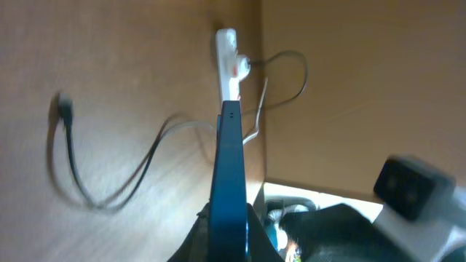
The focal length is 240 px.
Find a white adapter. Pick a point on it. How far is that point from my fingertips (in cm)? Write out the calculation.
Where the fingertips would meet: pixel (231, 215), depth ≈ 9.5 cm
White adapter: pixel (234, 62), depth ≈ 50.8 cm
Ahead = object depth − fingertip depth = 50.8 − 9.5 = 41.3 cm
Right of the fingertips ≈ 0.2 cm
Down from the fingertips ≈ -18.3 cm
Total distance = √(ahead² + right² + down²) = √(41.3² + 0.2² + (-18.3)²) = 45.2 cm
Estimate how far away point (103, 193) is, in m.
0.267
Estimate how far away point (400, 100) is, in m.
0.747
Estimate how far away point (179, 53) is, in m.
0.390
